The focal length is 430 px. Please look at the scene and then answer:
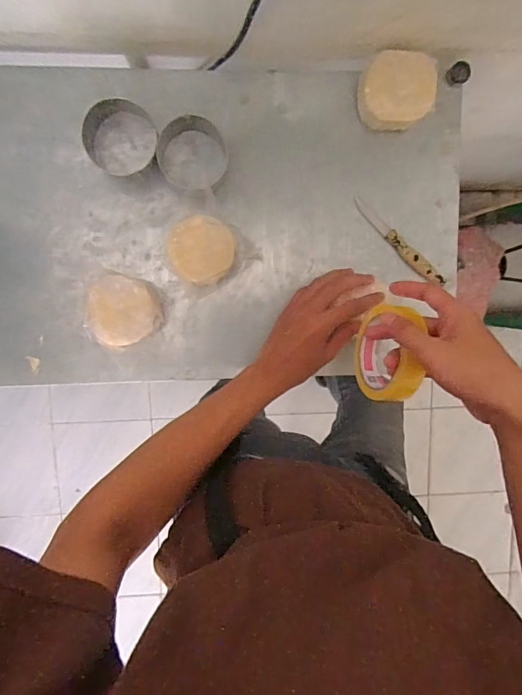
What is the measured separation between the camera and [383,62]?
498 millimetres

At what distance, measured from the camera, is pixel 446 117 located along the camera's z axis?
0.542 meters

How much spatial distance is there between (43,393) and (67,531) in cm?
115.5

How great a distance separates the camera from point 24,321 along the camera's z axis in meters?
0.562

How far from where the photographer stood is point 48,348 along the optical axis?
569mm

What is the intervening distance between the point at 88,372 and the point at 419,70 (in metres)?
0.545

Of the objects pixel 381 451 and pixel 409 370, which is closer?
pixel 409 370

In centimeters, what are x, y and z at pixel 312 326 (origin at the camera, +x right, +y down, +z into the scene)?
(5.9, -2.4, 49.0)

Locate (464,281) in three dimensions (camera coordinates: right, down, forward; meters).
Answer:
(0.516, -0.167, 1.101)

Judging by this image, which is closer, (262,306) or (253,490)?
(253,490)

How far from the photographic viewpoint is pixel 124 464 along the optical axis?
0.382 meters

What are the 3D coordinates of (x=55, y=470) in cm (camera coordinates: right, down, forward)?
(-67.3, 40.3, 142.0)

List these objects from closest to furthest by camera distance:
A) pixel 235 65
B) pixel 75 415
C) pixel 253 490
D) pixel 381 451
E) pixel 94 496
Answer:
pixel 94 496, pixel 253 490, pixel 235 65, pixel 381 451, pixel 75 415

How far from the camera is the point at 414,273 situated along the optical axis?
1.853 feet

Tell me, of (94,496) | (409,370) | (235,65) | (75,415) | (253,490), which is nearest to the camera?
(94,496)

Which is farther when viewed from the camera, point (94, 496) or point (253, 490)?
point (253, 490)

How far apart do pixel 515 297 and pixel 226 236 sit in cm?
112.9

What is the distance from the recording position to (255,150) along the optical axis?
0.556 m

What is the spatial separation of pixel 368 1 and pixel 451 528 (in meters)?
1.449

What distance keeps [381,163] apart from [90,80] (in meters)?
0.368

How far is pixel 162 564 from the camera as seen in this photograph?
0.396 meters

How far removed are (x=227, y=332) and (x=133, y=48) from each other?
0.362 meters

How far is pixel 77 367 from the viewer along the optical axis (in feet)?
1.896
